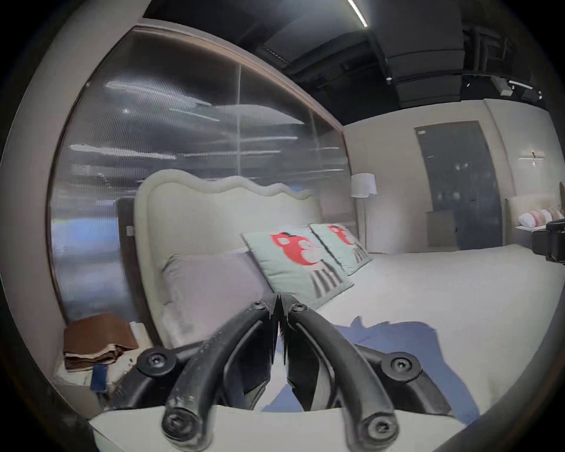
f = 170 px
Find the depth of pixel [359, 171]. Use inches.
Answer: around 109 inches
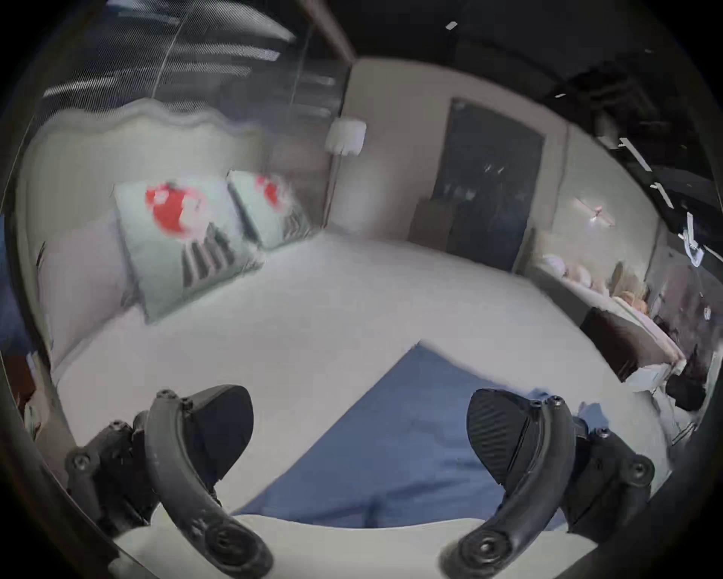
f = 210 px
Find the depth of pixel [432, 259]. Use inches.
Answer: around 44 inches
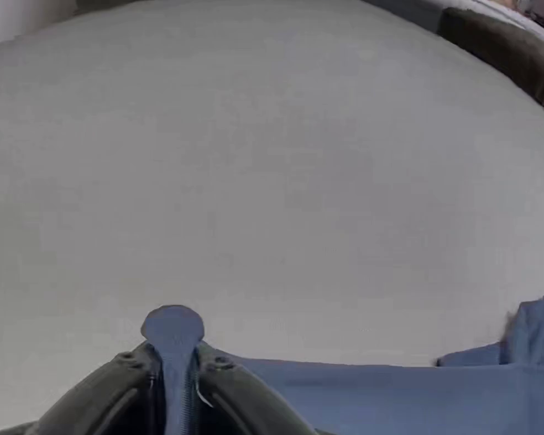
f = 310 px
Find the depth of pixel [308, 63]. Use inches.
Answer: around 17 inches
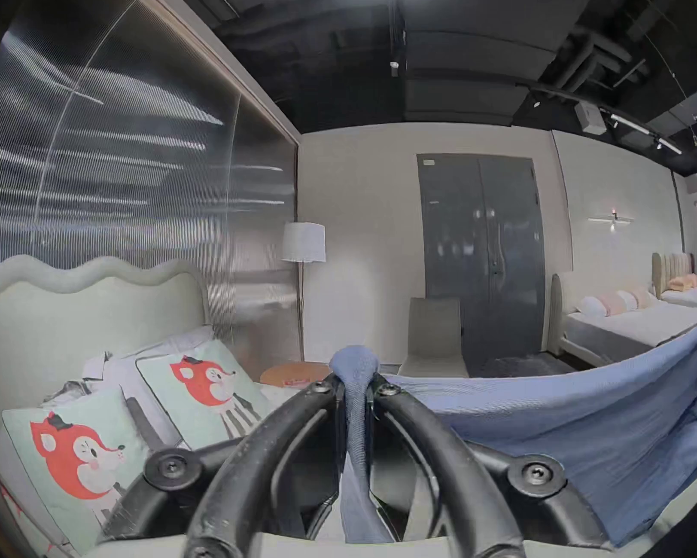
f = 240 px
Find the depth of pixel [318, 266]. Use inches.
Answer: around 102 inches
